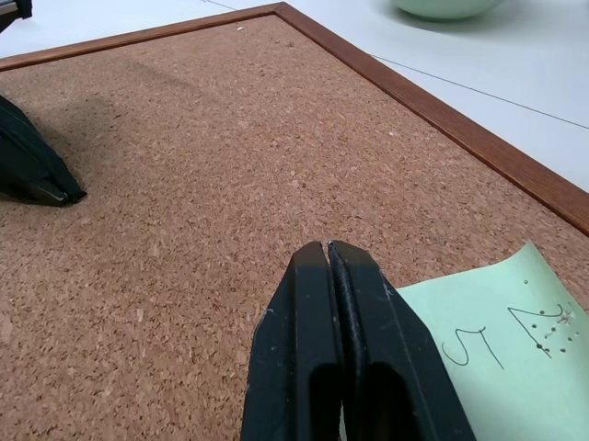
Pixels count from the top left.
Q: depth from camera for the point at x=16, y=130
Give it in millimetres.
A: 139 mm.
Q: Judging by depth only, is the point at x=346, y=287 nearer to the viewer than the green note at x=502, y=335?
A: Yes.
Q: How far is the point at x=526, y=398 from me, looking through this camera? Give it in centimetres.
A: 8.7 cm.
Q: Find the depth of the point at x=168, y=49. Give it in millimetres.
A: 250 mm.
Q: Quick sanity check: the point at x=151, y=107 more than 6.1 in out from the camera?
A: Yes.
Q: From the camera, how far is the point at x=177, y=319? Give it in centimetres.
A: 11.0 cm.
